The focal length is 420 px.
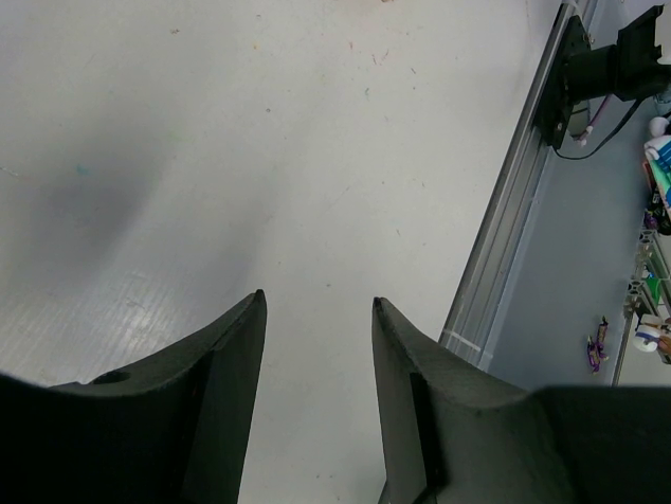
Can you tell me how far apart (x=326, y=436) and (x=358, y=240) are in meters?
0.169

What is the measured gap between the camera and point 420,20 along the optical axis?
40.0 cm

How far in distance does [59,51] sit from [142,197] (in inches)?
3.35

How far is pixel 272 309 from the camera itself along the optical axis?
309 mm

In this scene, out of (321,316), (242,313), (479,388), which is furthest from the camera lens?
(321,316)

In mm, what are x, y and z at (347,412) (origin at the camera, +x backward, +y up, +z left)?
(-362, -141, -11)

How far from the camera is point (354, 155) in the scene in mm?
354

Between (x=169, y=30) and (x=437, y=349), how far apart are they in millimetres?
257

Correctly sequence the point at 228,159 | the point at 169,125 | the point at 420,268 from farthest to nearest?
the point at 420,268, the point at 228,159, the point at 169,125

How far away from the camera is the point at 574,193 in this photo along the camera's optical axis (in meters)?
0.641

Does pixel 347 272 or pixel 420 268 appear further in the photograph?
pixel 420 268

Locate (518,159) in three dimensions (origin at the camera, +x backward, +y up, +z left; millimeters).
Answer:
(-525, 118, -232)

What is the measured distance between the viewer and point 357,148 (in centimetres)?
35.6

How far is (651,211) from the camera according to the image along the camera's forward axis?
874 millimetres

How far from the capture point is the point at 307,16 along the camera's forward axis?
317 millimetres

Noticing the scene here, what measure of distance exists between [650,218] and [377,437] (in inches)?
32.74

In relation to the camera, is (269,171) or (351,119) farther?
(351,119)

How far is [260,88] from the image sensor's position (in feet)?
0.969

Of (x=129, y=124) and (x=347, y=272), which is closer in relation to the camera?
(x=129, y=124)

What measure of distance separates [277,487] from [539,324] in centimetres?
43.2

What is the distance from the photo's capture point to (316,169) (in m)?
0.330

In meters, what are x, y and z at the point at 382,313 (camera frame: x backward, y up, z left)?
(-0.124, -0.018, -0.014)

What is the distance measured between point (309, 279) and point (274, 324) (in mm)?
46
